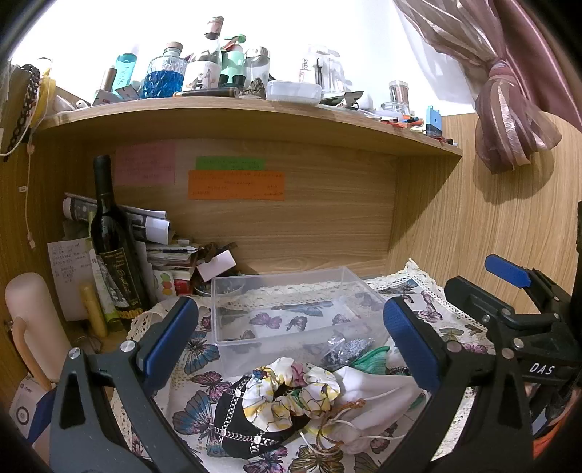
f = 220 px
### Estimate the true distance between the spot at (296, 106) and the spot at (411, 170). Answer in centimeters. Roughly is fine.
~40 centimeters

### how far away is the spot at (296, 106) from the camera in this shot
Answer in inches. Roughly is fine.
It's roughly 9 inches from the lens.

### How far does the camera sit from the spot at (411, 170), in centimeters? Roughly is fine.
The camera is 50 centimeters from the spot at (411, 170).

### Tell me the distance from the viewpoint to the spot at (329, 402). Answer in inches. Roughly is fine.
Estimated at 6 inches.

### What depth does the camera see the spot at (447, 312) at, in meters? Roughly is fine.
The spot at (447, 312) sits about 0.38 meters away.

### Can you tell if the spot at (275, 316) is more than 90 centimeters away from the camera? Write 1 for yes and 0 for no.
0

